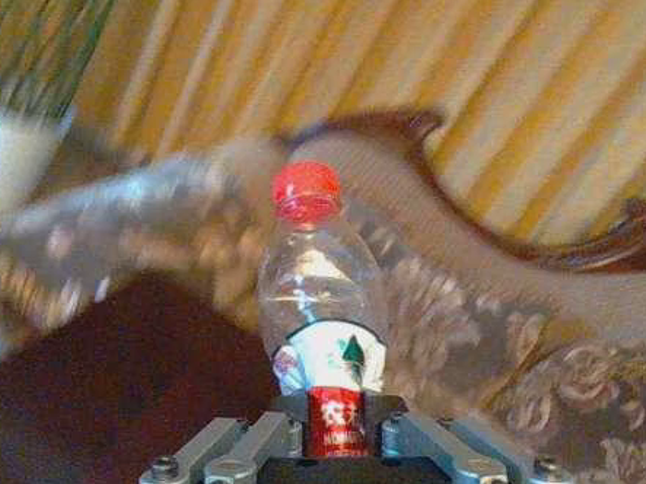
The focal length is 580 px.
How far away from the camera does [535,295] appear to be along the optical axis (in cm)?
140.4

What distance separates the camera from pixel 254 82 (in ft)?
7.048

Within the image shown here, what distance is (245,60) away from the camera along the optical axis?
6.946ft

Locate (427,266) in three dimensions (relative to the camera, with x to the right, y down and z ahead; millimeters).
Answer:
(246, 58, 1355)

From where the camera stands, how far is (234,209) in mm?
1159

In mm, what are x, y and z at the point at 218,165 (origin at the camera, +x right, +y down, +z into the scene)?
(-226, -163, 1240)

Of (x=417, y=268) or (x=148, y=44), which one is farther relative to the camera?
(x=148, y=44)

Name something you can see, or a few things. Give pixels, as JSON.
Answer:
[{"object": "red-capped bottle", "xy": [320, 290]}]

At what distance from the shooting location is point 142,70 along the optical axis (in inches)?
85.08

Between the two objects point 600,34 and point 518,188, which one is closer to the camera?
point 600,34

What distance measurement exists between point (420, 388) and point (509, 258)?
463mm

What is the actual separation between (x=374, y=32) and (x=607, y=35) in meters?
0.718

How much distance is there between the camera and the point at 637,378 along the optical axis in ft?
4.161

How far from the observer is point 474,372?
1.329 metres

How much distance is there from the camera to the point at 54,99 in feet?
5.344

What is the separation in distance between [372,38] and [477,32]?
1.117 feet

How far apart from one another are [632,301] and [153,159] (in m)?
1.761

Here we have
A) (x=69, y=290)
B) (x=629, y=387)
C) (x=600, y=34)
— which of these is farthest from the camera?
(x=600, y=34)
